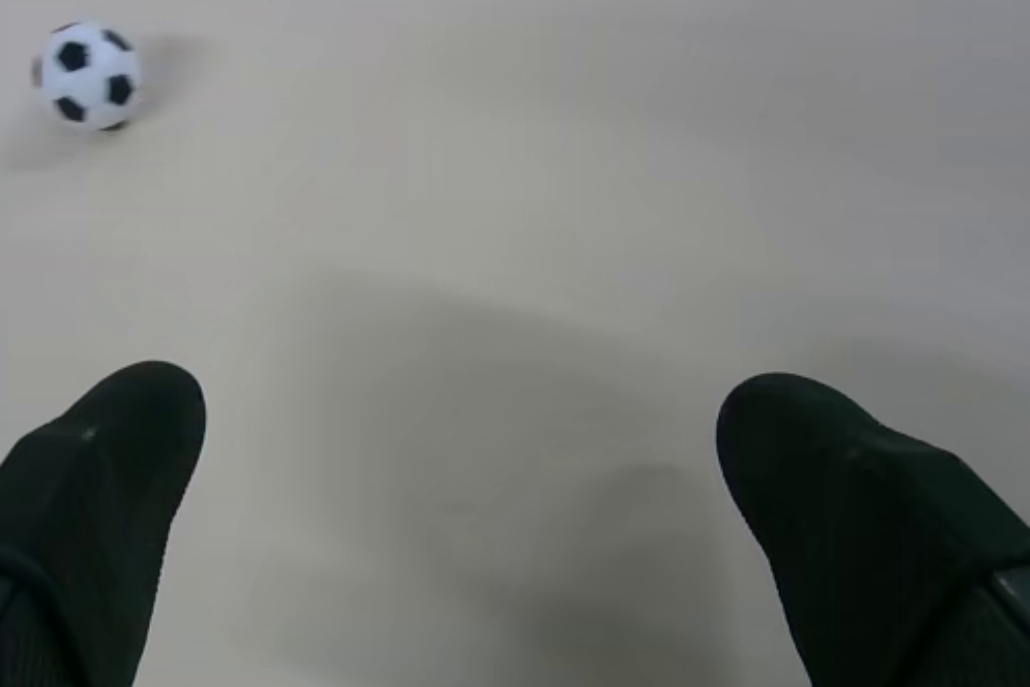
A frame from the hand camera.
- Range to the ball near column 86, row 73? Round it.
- 7in
